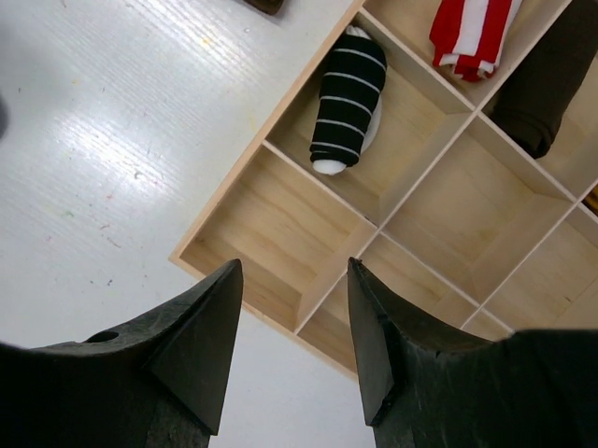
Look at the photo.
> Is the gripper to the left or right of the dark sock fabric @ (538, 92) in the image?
left
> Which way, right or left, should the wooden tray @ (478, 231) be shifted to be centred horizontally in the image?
left
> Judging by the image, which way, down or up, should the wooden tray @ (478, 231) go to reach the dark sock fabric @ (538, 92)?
up
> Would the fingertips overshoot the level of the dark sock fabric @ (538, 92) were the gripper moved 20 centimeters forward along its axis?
yes
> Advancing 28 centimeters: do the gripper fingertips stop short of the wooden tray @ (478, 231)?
no
